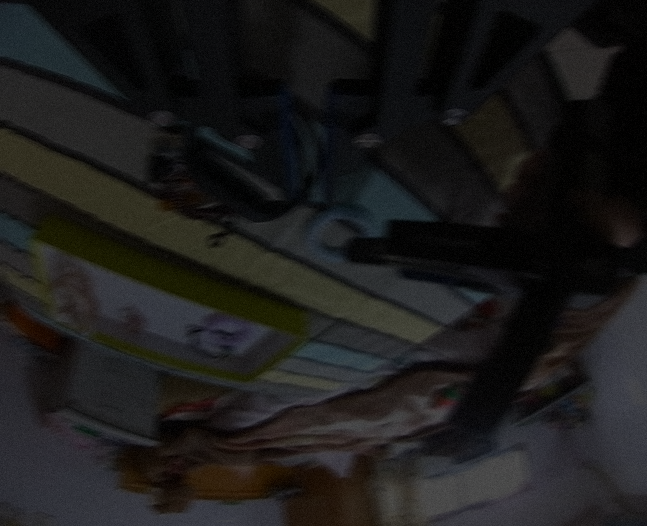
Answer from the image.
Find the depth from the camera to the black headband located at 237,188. 0.122 metres
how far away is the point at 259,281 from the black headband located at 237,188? 0.135 metres
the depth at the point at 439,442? 1.932 metres
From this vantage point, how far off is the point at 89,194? 0.155 metres
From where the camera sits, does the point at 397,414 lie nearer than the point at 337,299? No
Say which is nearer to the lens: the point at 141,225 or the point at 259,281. The point at 141,225
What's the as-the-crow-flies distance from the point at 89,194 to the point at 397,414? 1.069 metres
